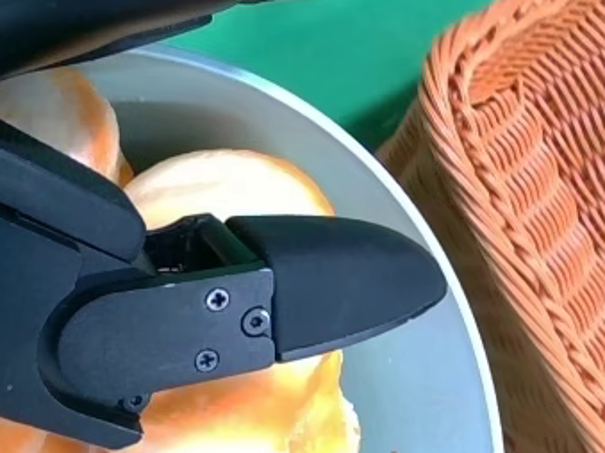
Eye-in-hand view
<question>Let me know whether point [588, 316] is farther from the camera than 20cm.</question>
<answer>Yes</answer>
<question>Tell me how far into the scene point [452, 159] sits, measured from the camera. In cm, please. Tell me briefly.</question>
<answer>Roughly 22.2cm.</answer>
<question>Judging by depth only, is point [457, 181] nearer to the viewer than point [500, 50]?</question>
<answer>Yes</answer>
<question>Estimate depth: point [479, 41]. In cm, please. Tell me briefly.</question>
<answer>23.9cm, roughly.</answer>
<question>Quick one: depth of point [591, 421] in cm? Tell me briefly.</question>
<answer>23.7cm.</answer>
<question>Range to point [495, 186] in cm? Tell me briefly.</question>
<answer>It's 22.6cm away.</answer>
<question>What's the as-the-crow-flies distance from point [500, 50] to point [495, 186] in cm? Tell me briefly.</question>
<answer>Approximately 6.2cm.</answer>
